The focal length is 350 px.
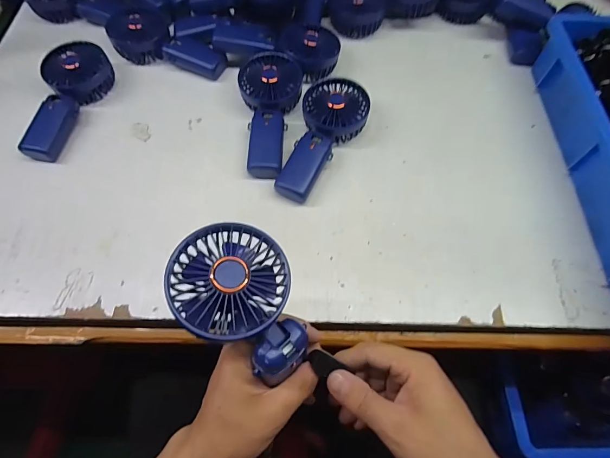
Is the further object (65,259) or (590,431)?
(590,431)

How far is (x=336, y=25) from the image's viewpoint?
0.59m

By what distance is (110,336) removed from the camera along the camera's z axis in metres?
0.40

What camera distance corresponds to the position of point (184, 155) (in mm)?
472

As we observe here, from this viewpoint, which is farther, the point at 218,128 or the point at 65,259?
the point at 218,128

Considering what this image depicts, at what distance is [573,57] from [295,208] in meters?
0.41

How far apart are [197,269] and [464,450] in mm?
227

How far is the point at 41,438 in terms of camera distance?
32.09 inches

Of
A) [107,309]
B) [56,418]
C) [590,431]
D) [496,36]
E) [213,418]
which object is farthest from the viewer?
[56,418]

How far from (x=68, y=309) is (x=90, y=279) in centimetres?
3.6

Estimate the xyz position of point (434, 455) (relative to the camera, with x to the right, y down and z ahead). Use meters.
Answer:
(0.087, 0.152, 0.234)

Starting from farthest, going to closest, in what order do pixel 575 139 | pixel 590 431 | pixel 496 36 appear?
pixel 496 36
pixel 590 431
pixel 575 139

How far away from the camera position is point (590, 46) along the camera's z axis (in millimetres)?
463

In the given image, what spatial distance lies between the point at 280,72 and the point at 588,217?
43.3 centimetres

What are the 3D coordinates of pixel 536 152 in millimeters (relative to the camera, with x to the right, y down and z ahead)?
(320, -106, 481)

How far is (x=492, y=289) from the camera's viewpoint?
0.39 meters

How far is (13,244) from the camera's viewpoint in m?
0.41

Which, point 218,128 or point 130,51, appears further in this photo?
point 130,51

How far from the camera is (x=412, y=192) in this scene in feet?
1.48

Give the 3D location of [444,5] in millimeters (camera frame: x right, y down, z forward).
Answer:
(238, -381, 595)

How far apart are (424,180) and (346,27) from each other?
0.30 meters

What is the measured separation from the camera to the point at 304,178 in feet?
1.40

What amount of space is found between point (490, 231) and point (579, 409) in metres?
0.32
